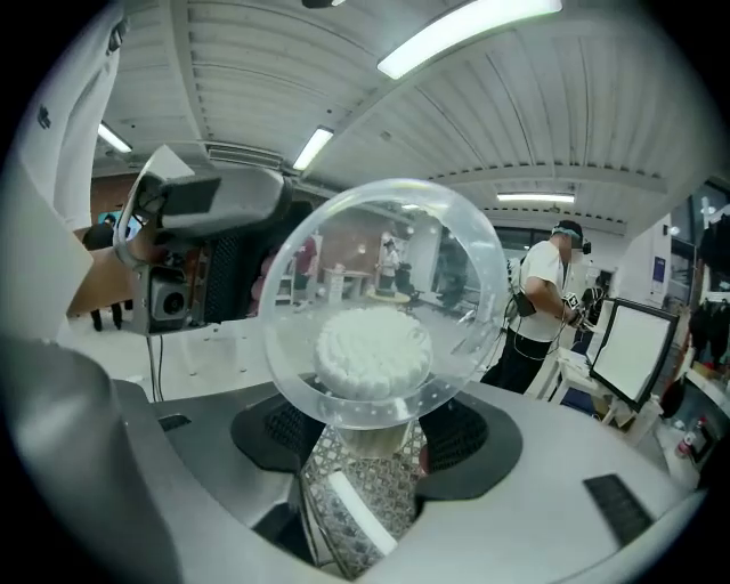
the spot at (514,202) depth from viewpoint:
278 centimeters
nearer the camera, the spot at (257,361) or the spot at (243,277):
the spot at (243,277)
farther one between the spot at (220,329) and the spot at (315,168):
the spot at (315,168)
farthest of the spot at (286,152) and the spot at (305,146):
the spot at (286,152)
